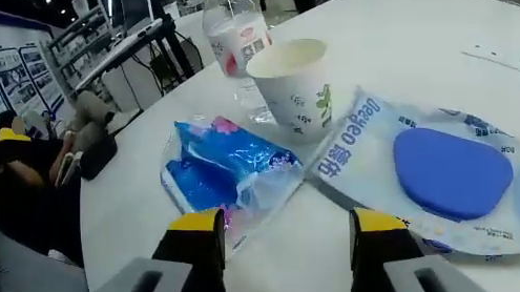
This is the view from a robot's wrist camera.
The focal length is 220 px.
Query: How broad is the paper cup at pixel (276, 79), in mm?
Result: 55
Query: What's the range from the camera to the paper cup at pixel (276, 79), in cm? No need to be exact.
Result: 16
